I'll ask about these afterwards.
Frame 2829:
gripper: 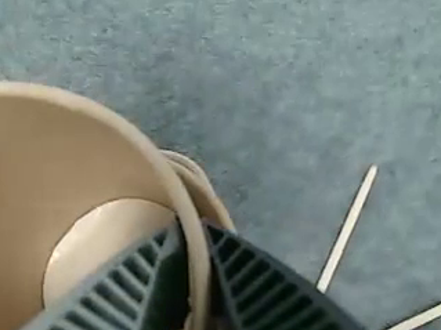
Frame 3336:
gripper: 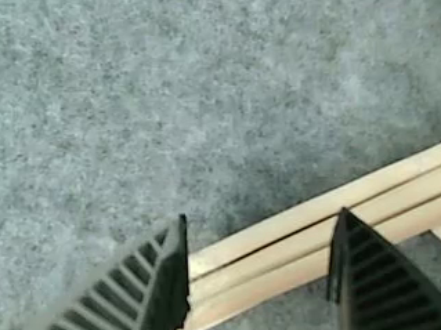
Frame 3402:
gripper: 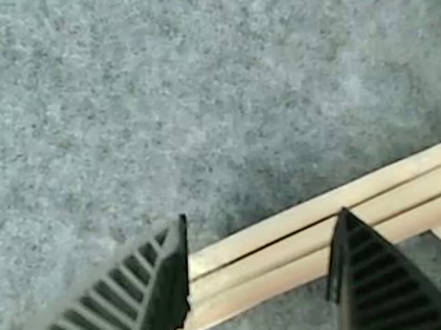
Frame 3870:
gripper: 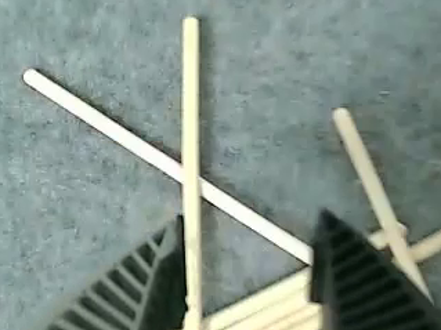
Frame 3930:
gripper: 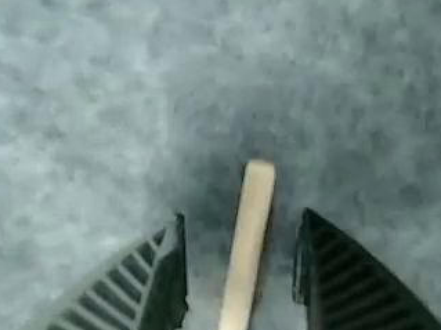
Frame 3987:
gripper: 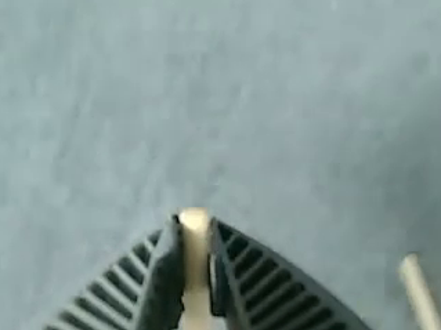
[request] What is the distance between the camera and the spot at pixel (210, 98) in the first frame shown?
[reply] 40.4 cm.
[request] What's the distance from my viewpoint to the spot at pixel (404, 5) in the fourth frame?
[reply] 23.7 cm.
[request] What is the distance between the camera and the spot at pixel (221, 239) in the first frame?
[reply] 12.7 cm.
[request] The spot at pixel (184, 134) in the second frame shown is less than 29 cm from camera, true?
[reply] Yes.
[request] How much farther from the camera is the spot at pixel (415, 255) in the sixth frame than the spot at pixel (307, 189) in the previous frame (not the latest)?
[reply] 18.2 cm.
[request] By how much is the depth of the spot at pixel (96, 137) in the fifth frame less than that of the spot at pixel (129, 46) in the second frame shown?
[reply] 3.9 cm.
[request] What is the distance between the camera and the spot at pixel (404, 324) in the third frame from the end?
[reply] 9.6 cm.
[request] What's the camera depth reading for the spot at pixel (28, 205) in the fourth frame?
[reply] 22.9 cm.
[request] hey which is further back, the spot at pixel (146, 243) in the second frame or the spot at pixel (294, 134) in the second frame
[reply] The spot at pixel (294, 134) in the second frame.
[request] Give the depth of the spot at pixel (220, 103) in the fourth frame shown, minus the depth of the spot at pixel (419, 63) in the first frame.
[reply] -20.1 cm.
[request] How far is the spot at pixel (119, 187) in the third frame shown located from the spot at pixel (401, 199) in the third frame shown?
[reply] 6.9 cm.
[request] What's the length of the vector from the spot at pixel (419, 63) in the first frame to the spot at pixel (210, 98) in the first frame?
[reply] 15.2 cm.
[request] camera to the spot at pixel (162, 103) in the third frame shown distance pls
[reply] 15.7 cm.
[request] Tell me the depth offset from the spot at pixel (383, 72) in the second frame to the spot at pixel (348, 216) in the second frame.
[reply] -2.8 cm.
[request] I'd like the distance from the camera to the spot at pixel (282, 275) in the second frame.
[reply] 14.6 cm.
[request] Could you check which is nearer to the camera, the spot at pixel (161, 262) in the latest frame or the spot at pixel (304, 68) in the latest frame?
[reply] The spot at pixel (161, 262) in the latest frame.
